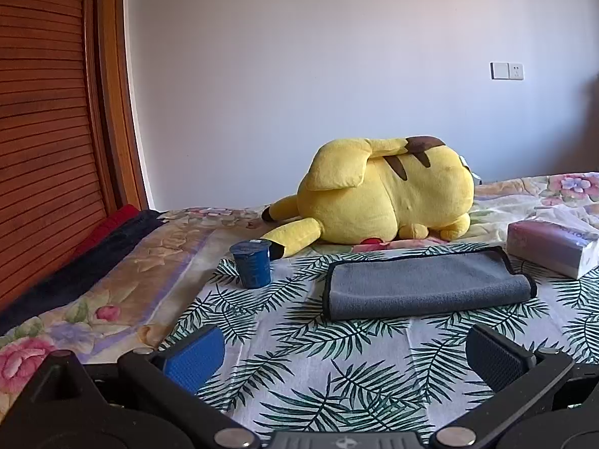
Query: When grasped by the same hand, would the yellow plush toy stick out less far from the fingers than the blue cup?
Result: No
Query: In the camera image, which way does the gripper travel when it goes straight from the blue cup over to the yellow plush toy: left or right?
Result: Right
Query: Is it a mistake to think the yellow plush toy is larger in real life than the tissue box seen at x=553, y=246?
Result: No
